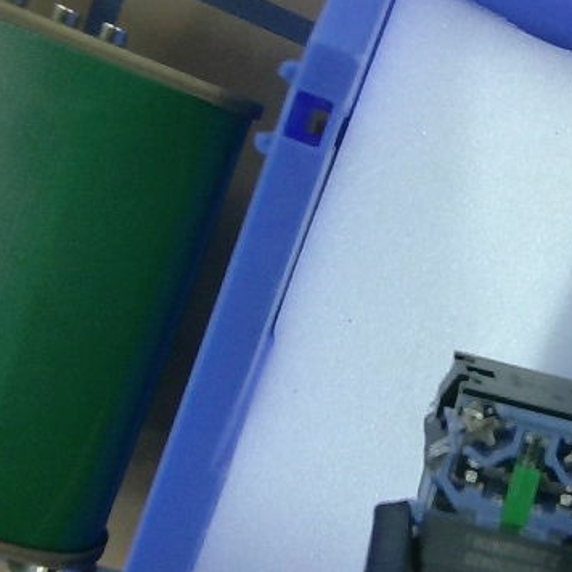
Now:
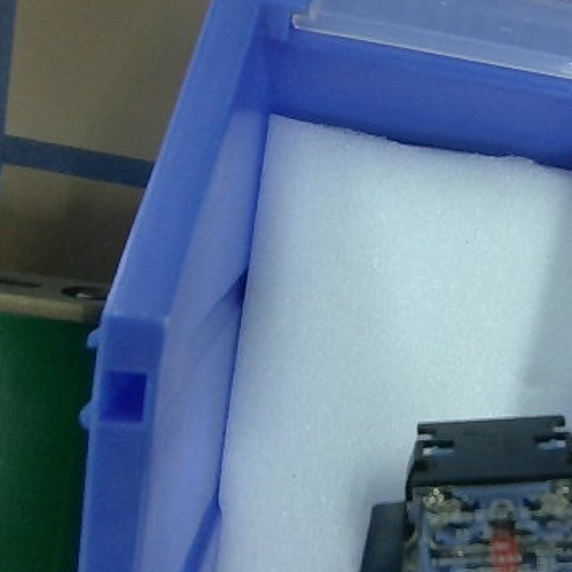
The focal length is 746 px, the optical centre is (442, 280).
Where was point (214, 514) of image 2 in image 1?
[271, 338]
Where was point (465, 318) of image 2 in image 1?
[538, 206]
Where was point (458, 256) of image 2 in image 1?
[545, 146]
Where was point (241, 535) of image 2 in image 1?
[289, 367]
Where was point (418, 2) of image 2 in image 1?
out of view
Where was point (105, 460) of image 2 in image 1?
[276, 175]
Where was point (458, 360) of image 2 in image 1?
[523, 245]
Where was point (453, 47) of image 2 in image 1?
out of view
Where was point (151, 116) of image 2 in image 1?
out of view
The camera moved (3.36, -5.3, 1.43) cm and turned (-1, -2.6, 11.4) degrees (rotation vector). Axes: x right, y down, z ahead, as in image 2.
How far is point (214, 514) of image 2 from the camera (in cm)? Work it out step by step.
Same point in image 1: (271, 338)
Lens distortion: small
With the camera's turn undone = (271, 338) rotated by (1, 2.6, -11.4) degrees = (320, 354)
Disparity in y = 354 - 514 = -160 px
Pixels from centre = 354 - 280 = 74 px
Depth = (focal length * move down - pixels from centre * move ahead) / disparity = (746 * (-5.3) - 74 * 1.43) / (-160) = (-3953.8 - 105.82) / (-160) = -4059.62 / (-160) = 25.4 cm
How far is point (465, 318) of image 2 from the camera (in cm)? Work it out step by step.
Same point in image 1: (538, 206)
Lens distortion: small
With the camera's turn undone = (538, 206) rotated by (1, 2.6, -11.4) degrees = (555, 171)
Disparity in y = 171 - 318 = -147 px
Pixels from centre = 171 - 280 = -109 px
Depth = (focal length * move down - pixels from centre * move ahead) / disparity = (746 * (-5.3) - (-109) * 1.43) / (-147) = (-3953.8 - (-155.87)) / (-147) = -3797.93 / (-147) = 25.8 cm
